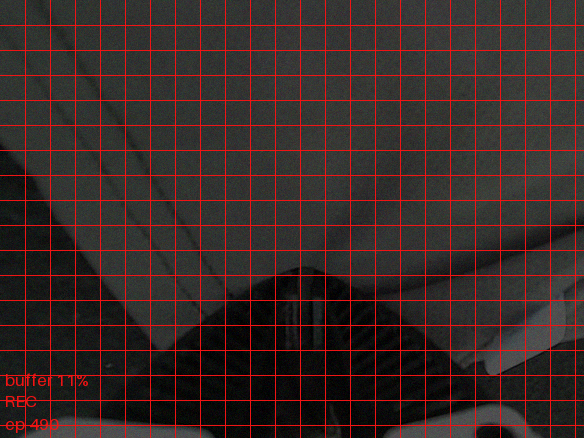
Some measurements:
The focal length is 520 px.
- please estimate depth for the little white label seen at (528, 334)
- 16.4 centimetres.
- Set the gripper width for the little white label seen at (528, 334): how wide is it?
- 1.2 centimetres.
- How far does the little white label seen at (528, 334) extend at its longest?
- 3.1 centimetres.
